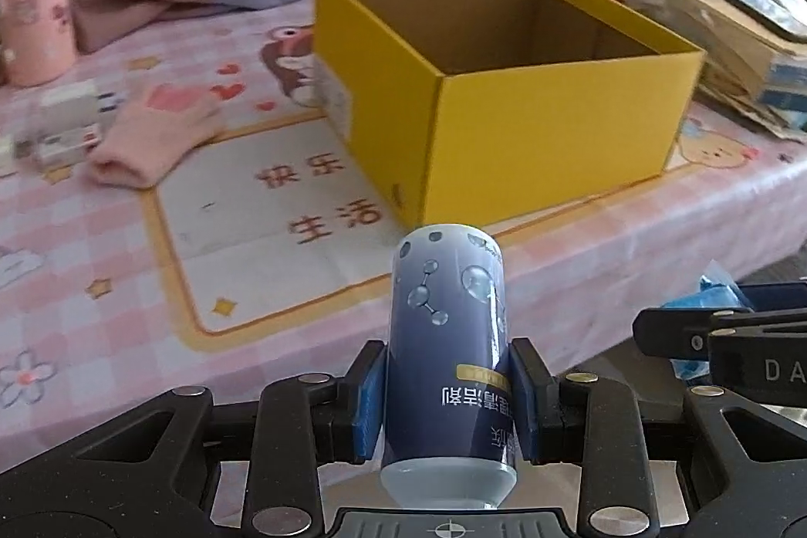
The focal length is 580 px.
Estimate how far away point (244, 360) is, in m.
0.279
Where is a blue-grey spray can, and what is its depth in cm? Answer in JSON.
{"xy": [449, 360], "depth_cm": 12.2}
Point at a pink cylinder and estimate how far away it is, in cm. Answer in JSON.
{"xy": [32, 13], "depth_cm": 43.0}
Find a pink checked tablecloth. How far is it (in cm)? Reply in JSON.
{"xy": [27, 237], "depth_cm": 31.5}
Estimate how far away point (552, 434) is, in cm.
9.5
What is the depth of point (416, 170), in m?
0.342
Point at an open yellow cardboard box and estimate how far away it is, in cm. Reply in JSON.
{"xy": [498, 98], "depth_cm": 32.1}
